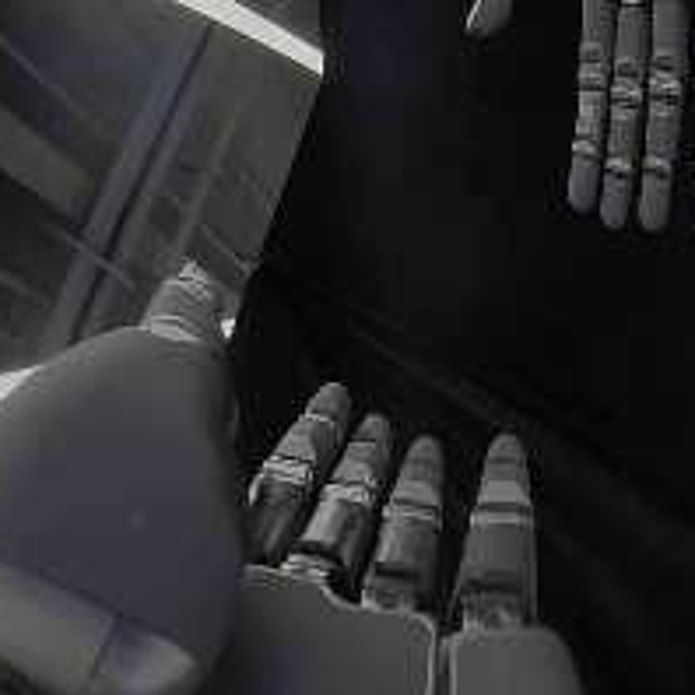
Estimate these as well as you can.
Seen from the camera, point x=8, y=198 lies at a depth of 6ft.
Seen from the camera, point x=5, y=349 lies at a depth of 7ft.
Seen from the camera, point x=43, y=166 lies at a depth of 6ft.
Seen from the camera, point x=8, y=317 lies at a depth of 7ft.
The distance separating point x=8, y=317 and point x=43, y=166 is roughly 2ft.
